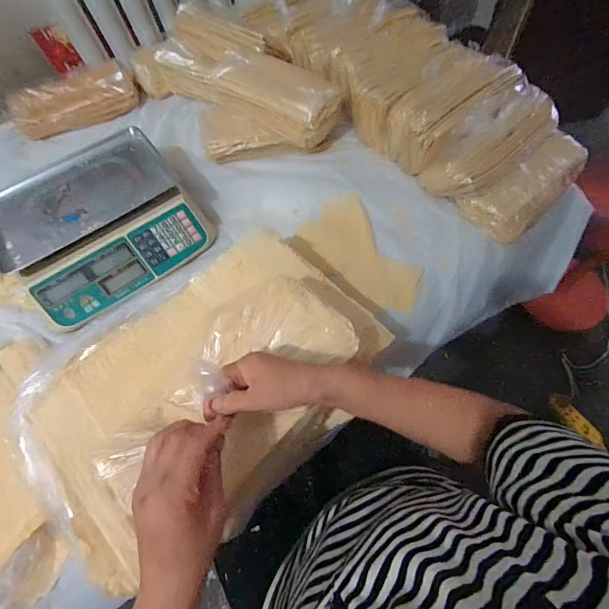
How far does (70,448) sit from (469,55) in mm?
1047

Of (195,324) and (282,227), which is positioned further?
(282,227)

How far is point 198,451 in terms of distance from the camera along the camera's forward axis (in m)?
0.309

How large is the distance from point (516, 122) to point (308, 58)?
20.90 inches

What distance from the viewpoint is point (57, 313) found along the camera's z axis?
633 mm

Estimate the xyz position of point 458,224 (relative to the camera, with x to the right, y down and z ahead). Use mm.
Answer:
(314, -162, 658)

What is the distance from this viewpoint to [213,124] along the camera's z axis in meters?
0.817

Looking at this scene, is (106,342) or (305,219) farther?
(305,219)

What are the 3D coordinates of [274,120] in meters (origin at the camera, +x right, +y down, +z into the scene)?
(-0.066, -0.422, 0.752)

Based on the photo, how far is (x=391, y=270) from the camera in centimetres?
65.8

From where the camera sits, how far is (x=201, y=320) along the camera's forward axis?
54.0cm

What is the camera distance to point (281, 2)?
37.46 inches

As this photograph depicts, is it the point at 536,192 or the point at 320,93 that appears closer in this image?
the point at 536,192

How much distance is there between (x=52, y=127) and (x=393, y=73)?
892 millimetres

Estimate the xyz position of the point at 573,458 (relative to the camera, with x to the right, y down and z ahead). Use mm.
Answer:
(205, 115, 257)

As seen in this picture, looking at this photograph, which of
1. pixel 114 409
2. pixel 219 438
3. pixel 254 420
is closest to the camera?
pixel 219 438

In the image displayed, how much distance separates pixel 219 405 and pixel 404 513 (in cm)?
19.8

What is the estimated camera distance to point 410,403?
1.151 feet

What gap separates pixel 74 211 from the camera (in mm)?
666

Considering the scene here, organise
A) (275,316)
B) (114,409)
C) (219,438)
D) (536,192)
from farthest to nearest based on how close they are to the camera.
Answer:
(536,192)
(114,409)
(275,316)
(219,438)

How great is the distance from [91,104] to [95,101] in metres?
0.013

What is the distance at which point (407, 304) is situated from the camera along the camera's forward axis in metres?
0.619

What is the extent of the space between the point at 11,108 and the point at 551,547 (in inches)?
50.77
